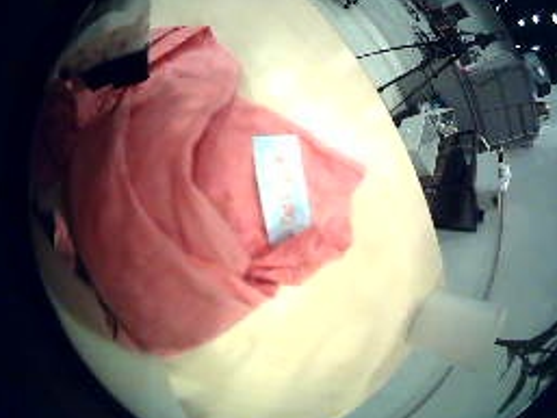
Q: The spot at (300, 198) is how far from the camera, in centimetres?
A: roughly 14.0 cm
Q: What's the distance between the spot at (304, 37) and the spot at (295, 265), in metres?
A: roughly 0.250 m
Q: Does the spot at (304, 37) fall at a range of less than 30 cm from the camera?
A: yes
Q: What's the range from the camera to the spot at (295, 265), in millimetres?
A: roughly 105 mm
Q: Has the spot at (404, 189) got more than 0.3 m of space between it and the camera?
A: no
